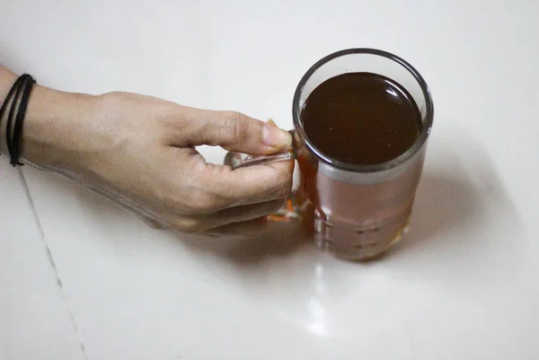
> For my lab report, what is the width of the mug rim at (366, 166)? Roughly is fine.
around 74 millimetres
> what is distance of the glass mug at (350, 187) to the camera
Roughly is fine.
around 545 millimetres
> Camera distance of the mug rim at (366, 166)? Roughly is fine.
around 523 millimetres
